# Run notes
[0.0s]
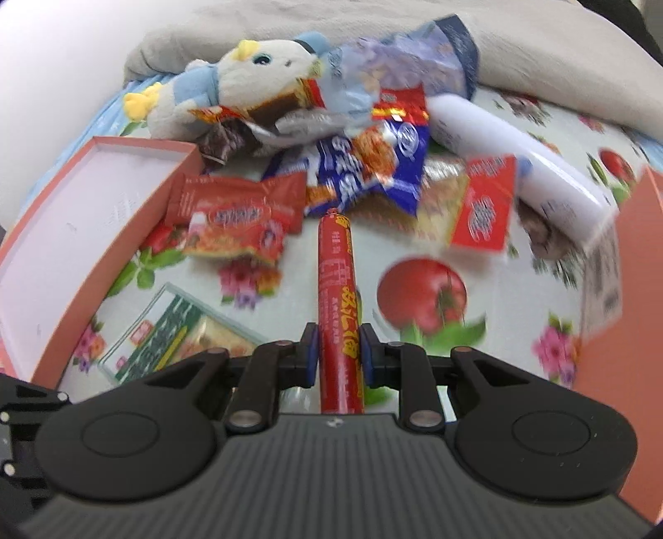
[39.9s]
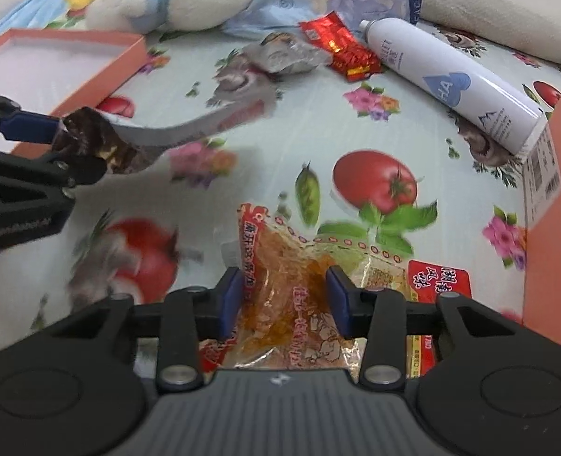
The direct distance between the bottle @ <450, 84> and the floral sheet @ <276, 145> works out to 18.5 cm.
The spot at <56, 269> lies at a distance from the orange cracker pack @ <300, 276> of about 17.1 cm.
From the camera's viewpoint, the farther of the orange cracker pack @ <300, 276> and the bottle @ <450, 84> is the bottle.
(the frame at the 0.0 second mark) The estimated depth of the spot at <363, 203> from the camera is 27.5 cm.
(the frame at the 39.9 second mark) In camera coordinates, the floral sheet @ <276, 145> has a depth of 27.7 cm.
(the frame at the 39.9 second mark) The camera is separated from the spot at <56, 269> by 20.1 cm.
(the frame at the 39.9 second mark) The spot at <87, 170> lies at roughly 17.9 cm from the camera.
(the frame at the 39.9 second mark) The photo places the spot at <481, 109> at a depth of 27.9 cm.
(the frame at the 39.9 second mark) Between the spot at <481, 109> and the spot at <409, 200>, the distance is 13.3 cm.
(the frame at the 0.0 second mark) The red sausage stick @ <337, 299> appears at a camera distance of 14.8 cm.
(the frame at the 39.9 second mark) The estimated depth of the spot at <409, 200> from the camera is 25.1 cm.
